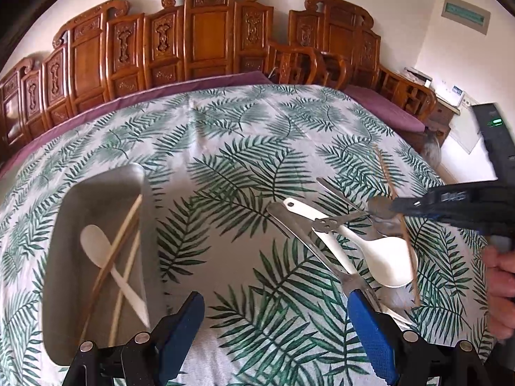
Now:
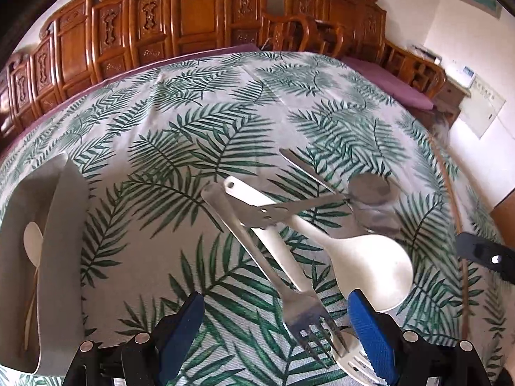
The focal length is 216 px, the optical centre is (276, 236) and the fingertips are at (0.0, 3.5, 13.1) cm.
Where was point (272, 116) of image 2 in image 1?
[304, 150]
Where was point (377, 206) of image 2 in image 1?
[388, 220]
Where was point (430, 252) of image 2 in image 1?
[427, 250]
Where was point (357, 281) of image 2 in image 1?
[381, 270]
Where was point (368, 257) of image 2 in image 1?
[387, 253]
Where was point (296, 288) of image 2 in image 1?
[349, 273]
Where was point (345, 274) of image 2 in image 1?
[374, 264]
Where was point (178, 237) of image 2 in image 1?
[255, 241]
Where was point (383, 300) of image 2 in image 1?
[401, 279]
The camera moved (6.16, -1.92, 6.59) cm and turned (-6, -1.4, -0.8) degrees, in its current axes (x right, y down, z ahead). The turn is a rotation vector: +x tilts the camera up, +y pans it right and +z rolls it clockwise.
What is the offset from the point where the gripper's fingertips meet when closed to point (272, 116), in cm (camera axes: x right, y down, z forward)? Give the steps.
Match in image 1: (304, 150)
Lens distortion: too large to triangulate
Depth by eye: about 25.1 cm
Right of the camera: about -0.5 cm
Down from the camera: about -15.6 cm
From the fingertips = (right, down, depth) - fingertips = (-0.5, -15.6, 25.1) - (0.0, 3.5, 13.1) = (-0.5, -19.1, 12.0) cm
Between the fingers? no
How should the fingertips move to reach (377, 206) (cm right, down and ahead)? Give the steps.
Match in image 1: (388, 220)
Lens distortion: too large to triangulate
Depth by eye: about 19.8 cm
Right of the camera: about 10.0 cm
Down from the camera: about -3.0 cm
From the fingertips = (right, down, depth) - fingertips = (10.0, -3.0, 19.8) - (0.0, 3.5, 13.1) = (10.0, -6.5, 6.7) cm
Between the fingers? no
